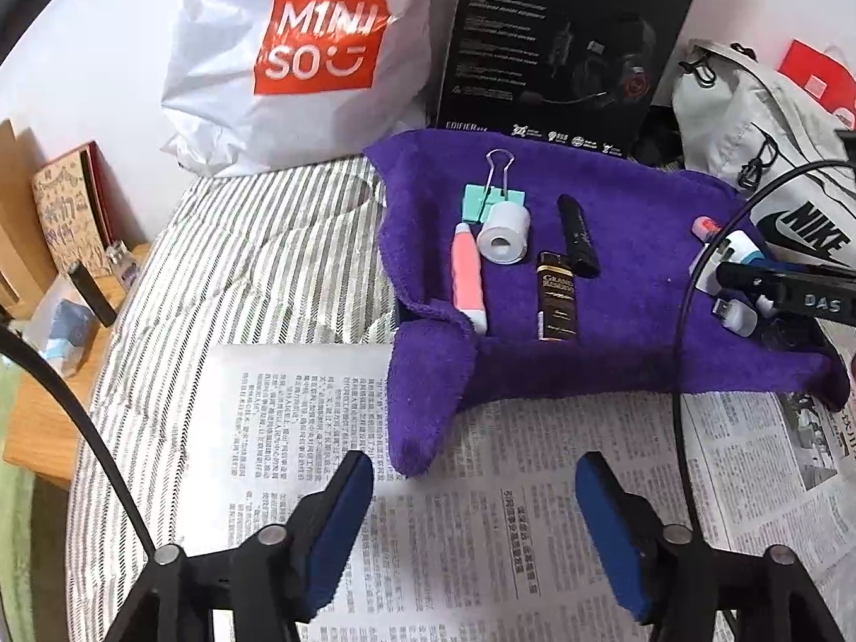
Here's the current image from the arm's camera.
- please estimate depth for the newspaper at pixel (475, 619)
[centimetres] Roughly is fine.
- The newspaper at pixel (475, 619) is at a depth of 13 centimetres.
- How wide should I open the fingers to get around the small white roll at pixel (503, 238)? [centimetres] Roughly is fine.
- From the image, the width of the small white roll at pixel (503, 238) is estimated at 3 centimetres.
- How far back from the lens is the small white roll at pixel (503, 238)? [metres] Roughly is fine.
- The distance between the lens and the small white roll at pixel (503, 238) is 0.22 metres.
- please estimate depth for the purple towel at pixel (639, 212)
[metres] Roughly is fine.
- From the lens, the purple towel at pixel (639, 212) is about 0.31 metres away.
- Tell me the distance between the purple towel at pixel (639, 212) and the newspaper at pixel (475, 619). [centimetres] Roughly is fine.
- The straight-line distance between the purple towel at pixel (639, 212) and the newspaper at pixel (475, 619) is 33 centimetres.
